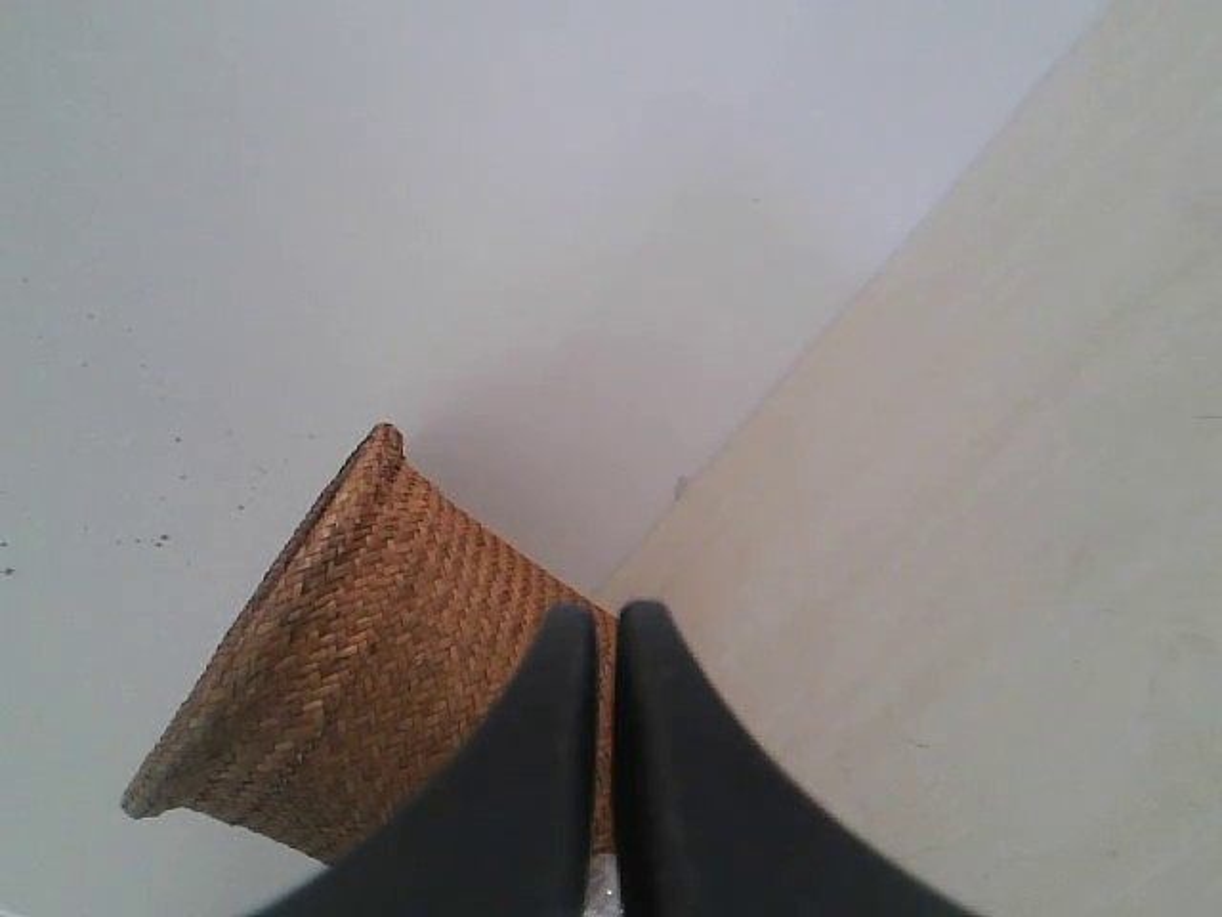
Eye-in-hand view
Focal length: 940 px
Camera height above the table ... 26.8 cm
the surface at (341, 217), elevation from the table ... 33.5 cm
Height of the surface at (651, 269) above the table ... 13.6 cm
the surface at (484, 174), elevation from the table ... 26.9 cm
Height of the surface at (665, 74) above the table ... 20.7 cm
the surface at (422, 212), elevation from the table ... 29.1 cm
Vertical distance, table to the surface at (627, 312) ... 13.1 cm
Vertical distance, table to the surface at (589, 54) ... 25.4 cm
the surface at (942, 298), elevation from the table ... 0.0 cm
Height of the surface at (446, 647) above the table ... 14.8 cm
